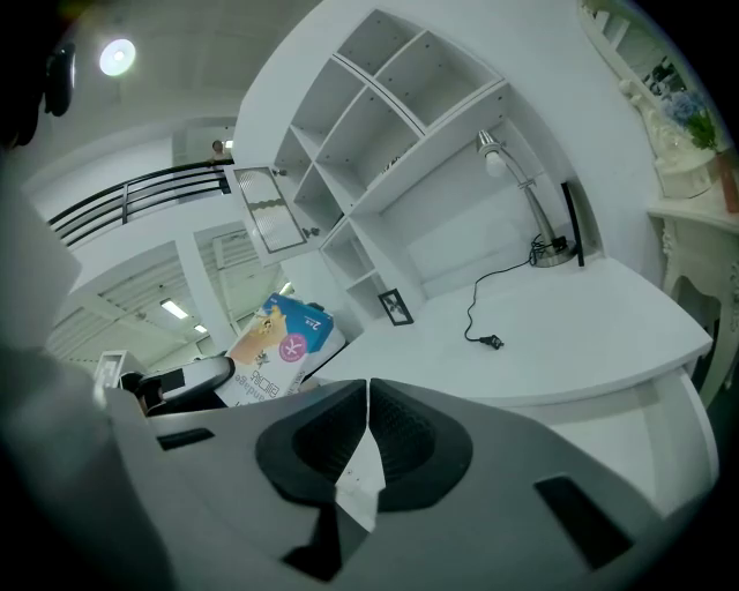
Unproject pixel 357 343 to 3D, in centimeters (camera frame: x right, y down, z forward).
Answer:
(-5.6, 22.7, 78.0)

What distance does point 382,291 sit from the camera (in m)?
1.021

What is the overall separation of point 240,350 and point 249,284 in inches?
192.71

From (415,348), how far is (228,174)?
115.6 cm

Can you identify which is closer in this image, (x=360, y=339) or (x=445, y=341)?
(x=445, y=341)

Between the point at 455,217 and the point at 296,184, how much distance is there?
0.891 meters

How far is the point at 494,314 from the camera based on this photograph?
1.238 feet

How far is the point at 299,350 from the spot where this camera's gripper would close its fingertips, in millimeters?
82

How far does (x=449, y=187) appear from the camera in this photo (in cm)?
59.8

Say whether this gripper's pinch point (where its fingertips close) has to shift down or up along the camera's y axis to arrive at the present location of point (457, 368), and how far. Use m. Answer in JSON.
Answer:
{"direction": "down", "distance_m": 0.088}

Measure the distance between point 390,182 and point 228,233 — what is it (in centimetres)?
221.6

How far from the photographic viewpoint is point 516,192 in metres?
0.459

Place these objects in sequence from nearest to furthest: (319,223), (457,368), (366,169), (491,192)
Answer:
(457,368) → (491,192) → (366,169) → (319,223)

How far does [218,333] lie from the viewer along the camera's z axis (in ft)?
4.125

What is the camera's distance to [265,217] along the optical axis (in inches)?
28.60

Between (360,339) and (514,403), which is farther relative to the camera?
(360,339)

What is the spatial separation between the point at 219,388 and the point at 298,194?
0.956 meters

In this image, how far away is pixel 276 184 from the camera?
2.641 feet

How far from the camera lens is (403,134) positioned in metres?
0.584

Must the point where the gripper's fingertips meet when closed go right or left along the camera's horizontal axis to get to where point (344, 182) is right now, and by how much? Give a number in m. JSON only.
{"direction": "left", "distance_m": 0.108}

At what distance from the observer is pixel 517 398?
0.549ft

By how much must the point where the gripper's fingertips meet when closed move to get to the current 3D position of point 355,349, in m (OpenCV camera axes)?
(-0.055, 0.185, 0.621)

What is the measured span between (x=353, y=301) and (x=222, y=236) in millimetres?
2077

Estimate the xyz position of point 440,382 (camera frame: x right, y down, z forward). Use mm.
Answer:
(130, 163, 286)

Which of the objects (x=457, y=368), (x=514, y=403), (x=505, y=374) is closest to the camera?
(x=514, y=403)

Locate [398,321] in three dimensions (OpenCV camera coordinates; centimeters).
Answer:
(12.1, 11.3, 70.3)

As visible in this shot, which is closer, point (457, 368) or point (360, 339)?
point (457, 368)
